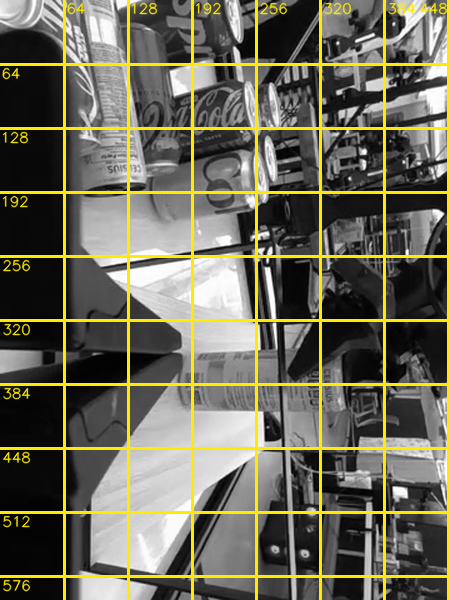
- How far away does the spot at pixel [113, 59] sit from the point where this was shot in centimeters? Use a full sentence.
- From the viewpoint of this photo, the spot at pixel [113, 59] is 32.1 centimetres away.
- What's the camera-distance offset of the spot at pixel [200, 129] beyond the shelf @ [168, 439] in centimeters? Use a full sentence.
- From the camera, the spot at pixel [200, 129] is more distant than the shelf @ [168, 439] by 8.4 centimetres.
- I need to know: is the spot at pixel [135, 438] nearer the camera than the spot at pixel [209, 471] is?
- Yep.
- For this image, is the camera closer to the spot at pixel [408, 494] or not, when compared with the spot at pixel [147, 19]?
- Nope.
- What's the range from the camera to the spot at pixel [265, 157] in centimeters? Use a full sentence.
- Looking through the camera, the spot at pixel [265, 157] is about 48.1 centimetres away.
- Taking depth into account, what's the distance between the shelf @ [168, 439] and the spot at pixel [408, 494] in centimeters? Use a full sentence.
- Measured in 3D, the distance from the shelf @ [168, 439] to the spot at pixel [408, 494] is 409.8 centimetres.
